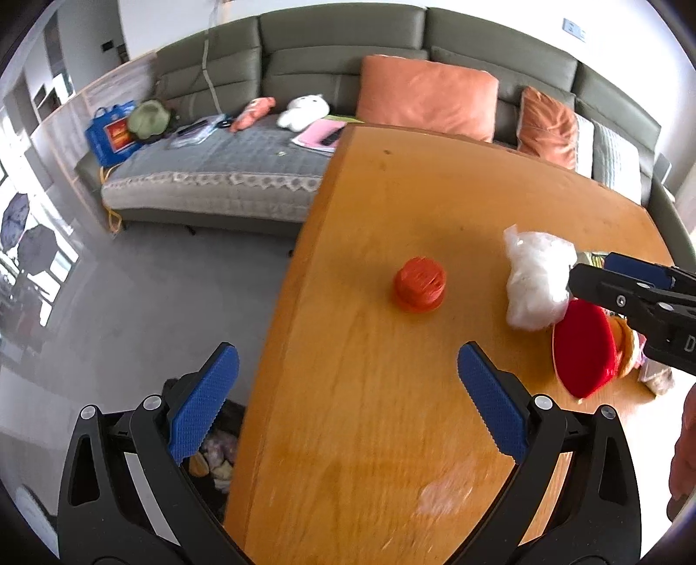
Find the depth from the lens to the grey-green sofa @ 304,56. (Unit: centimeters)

86.0 cm.

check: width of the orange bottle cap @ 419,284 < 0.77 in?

No.

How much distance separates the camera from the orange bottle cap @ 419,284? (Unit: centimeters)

19.0 cm.

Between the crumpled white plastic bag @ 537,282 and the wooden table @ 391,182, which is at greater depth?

The wooden table.

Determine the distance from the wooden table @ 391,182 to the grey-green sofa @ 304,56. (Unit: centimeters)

103.6 cm.

